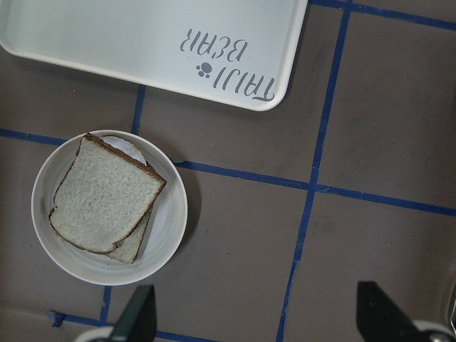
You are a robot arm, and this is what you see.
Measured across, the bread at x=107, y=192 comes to 10.5 centimeters.
